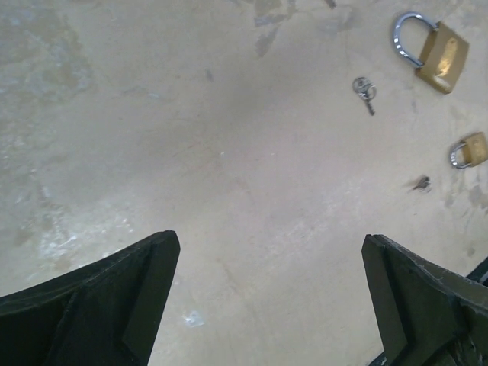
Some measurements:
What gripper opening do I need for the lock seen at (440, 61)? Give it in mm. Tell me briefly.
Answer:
In reality, the lock seen at (440, 61) is 60 mm wide.
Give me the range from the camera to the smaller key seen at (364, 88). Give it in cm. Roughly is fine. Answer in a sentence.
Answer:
Seen from the camera, the smaller key seen at (364, 88) lies at a depth of 36 cm.
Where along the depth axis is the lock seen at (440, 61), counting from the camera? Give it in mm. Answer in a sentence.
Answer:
Along the camera's viewing axis, the lock seen at (440, 61) is 376 mm out.
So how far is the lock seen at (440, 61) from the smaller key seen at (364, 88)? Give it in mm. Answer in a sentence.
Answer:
Measured in 3D, the distance from the lock seen at (440, 61) to the smaller key seen at (364, 88) is 99 mm.
